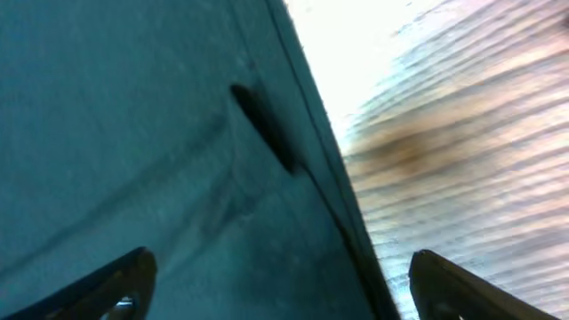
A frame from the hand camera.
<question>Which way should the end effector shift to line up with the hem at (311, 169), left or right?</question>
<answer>right</answer>
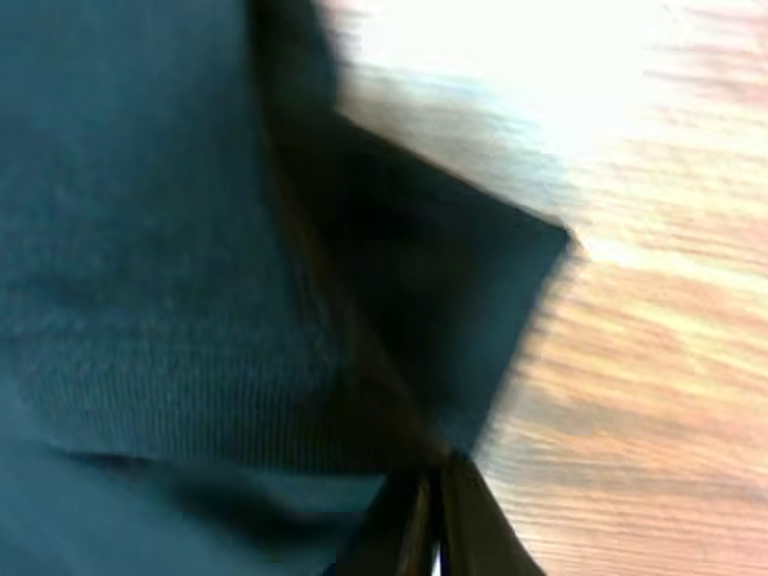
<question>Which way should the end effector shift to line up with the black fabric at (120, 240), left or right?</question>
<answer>left</answer>
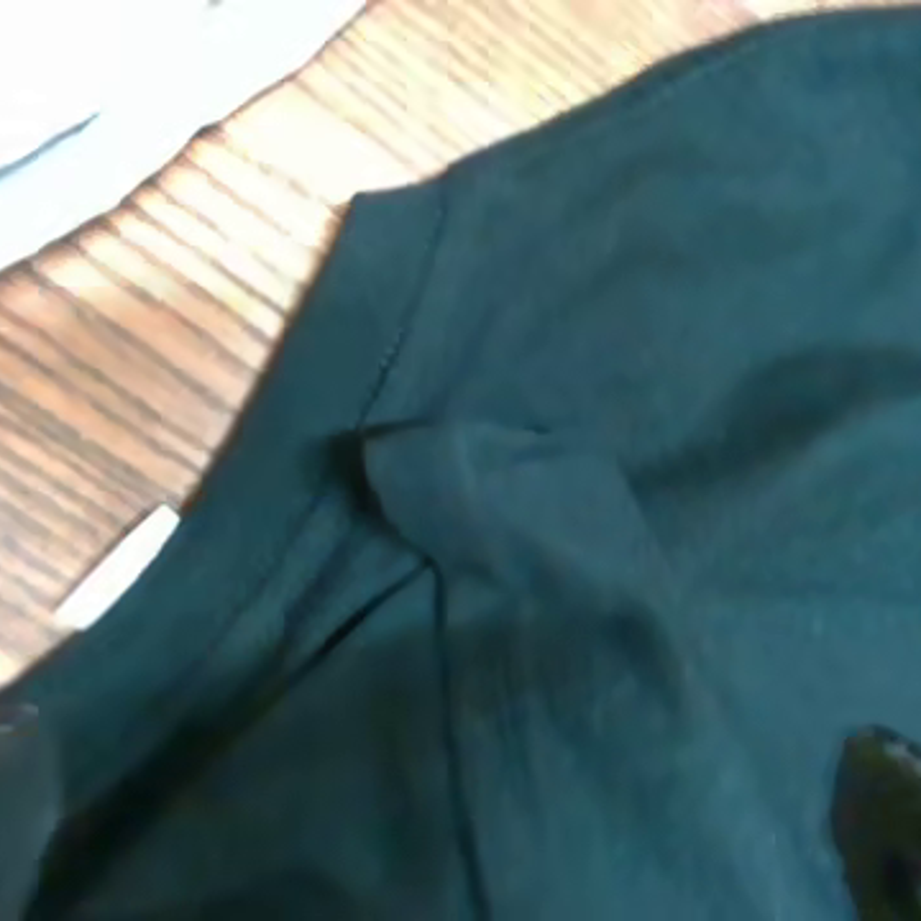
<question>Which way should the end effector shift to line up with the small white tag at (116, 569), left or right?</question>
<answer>left</answer>
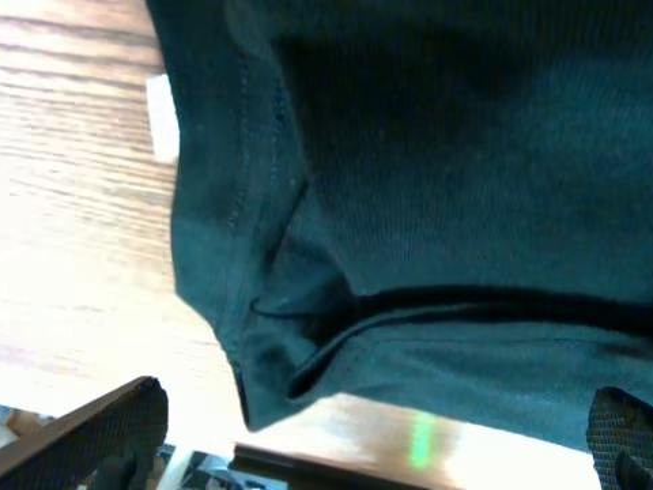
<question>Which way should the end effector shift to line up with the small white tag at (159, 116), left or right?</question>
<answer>left</answer>
